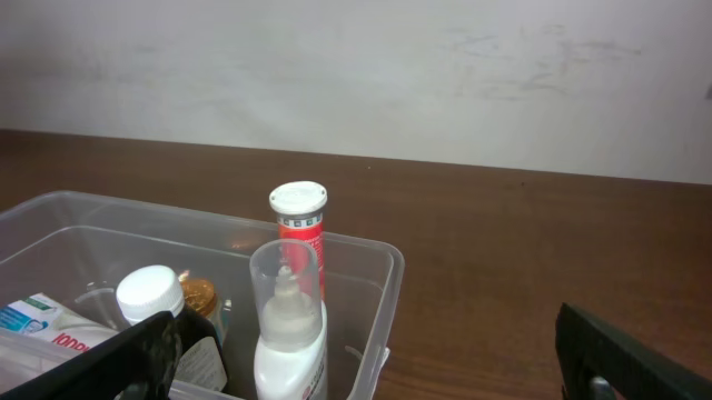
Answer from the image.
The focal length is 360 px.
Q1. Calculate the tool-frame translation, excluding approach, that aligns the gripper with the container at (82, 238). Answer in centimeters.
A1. The gripper should go 25.0 cm left and 9.9 cm down.

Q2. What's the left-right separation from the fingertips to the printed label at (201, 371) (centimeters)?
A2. 9.5 cm left or so.

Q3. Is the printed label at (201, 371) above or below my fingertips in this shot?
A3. In the shot, the printed label at (201, 371) is below the fingertips.

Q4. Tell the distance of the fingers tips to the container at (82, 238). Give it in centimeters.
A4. About 34.2 cm from the container at (82, 238).

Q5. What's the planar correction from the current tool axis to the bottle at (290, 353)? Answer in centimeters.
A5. To line the gripper up with the bottle at (290, 353) in its own frame, it should move 2.9 cm left and 6.5 cm down.

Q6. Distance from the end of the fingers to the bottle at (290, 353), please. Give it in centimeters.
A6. 8.8 cm from the fingertips.

